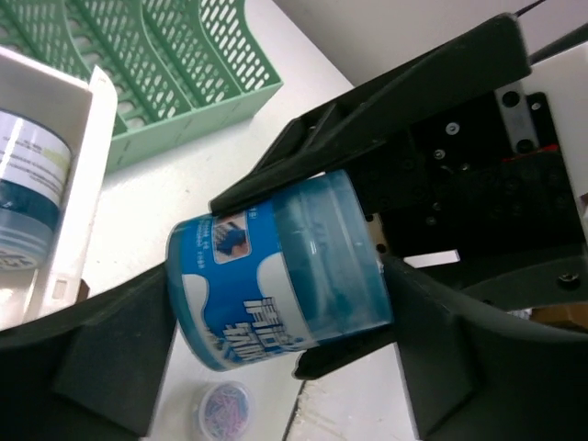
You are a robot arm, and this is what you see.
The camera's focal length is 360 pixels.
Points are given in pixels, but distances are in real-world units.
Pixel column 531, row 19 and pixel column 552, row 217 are 64.1 centimeters apart.
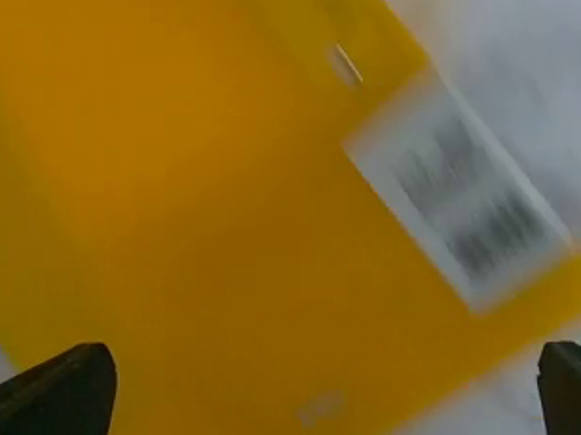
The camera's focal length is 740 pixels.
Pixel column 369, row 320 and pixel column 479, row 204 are 6.3 centimeters apart.
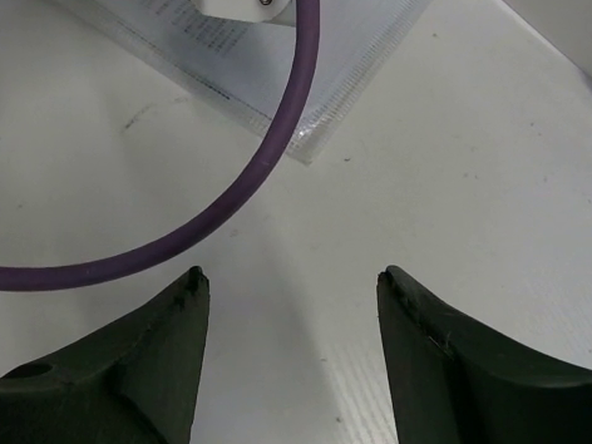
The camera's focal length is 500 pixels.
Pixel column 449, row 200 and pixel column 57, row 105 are 24.7 centimeters apart.
